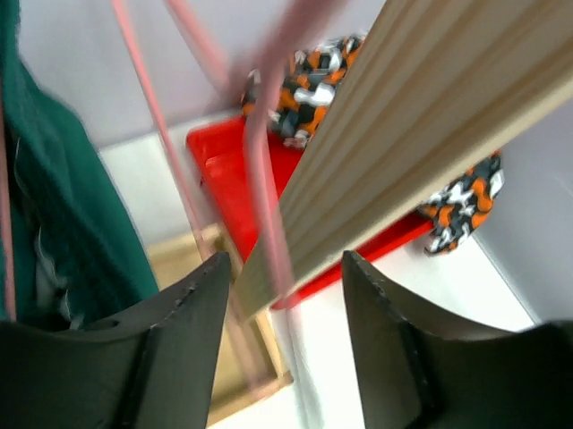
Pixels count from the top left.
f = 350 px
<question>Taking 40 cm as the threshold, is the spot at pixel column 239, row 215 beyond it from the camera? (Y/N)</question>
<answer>Y.</answer>
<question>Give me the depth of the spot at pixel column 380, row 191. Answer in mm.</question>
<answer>About 122 mm from the camera.</answer>
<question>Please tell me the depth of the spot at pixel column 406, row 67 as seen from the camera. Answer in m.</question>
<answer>The camera is 0.095 m from the spot at pixel column 406, row 67.</answer>
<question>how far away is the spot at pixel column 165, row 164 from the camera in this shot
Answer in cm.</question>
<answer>Looks like 57.7 cm.</answer>
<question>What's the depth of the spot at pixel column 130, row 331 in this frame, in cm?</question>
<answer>Its depth is about 6.8 cm.</answer>
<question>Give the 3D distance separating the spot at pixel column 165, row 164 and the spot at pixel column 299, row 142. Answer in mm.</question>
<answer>Around 225 mm, point to point.</answer>
